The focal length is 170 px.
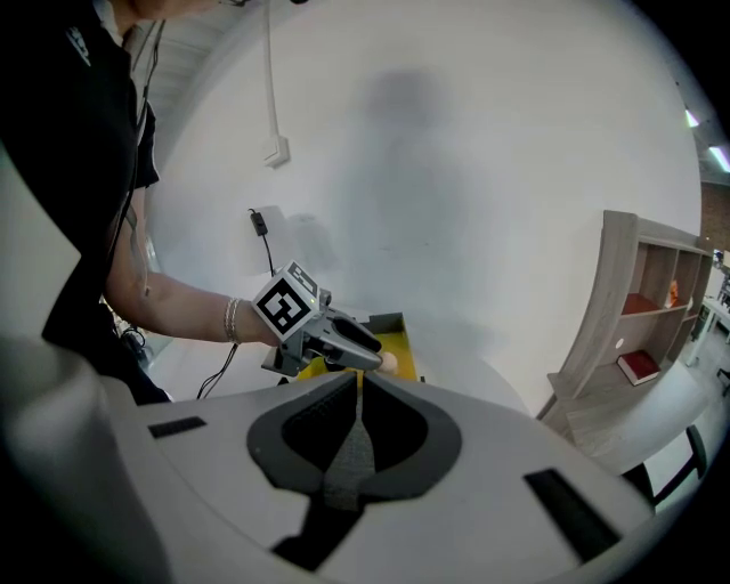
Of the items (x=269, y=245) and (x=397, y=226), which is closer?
(x=269, y=245)

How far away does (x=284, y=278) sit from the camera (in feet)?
0.620

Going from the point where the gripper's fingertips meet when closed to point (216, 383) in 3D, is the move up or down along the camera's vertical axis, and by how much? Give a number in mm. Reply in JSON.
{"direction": "down", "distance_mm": 183}

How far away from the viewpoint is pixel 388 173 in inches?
16.52

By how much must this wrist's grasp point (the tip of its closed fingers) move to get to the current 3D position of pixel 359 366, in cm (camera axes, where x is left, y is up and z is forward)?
(-0.3, -6.1, 13.1)

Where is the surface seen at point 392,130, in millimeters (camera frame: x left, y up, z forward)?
(-82, 427, 364)

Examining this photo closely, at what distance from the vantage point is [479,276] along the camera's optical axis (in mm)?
438

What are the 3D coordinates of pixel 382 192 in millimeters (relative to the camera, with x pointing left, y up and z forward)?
(-57, 271, 445)

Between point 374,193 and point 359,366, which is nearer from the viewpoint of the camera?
point 359,366

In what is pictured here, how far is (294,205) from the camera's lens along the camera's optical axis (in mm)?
554

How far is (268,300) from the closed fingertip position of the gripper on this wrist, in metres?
0.141

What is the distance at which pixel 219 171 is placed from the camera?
2.004 ft

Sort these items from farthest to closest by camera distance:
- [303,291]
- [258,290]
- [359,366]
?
[258,290] > [359,366] > [303,291]

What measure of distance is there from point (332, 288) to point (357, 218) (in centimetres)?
26.6

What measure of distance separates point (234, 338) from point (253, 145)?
758 mm

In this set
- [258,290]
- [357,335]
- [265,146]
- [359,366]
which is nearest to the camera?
[359,366]

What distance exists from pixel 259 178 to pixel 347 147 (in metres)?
0.389

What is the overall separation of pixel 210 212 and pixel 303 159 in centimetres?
71.9

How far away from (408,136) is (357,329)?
494 millimetres

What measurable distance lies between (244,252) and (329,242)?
266mm

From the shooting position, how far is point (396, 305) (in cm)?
56.4

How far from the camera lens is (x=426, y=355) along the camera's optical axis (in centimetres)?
32.9

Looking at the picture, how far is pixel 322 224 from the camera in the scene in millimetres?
547

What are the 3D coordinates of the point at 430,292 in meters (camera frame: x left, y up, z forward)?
(-0.210, -0.012, 0.509)

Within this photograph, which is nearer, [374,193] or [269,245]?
[269,245]

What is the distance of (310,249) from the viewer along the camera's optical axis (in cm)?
59.8

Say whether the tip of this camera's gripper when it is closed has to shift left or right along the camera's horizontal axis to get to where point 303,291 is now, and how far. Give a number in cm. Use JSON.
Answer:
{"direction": "left", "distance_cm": 6.2}
